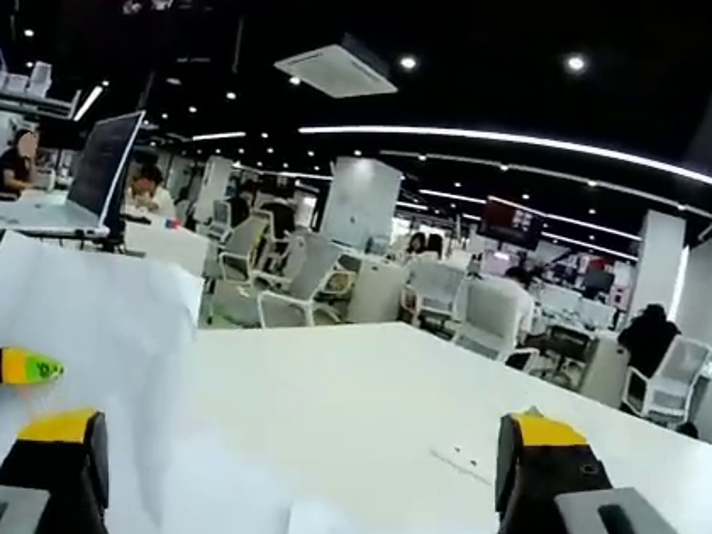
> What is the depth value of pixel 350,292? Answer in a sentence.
It's 393.8 cm away.
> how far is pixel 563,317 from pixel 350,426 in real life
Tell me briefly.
294.1 cm or so.
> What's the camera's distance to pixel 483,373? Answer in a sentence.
The depth is 81.9 cm.
